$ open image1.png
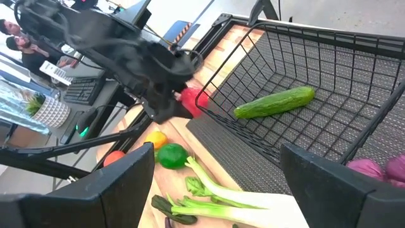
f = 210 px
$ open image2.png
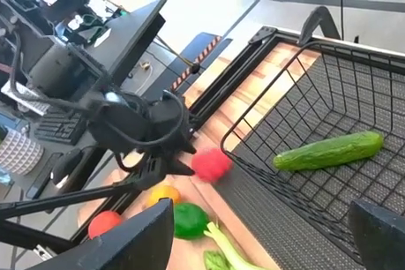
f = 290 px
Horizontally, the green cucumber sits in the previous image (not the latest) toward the right.
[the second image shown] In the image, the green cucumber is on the right.
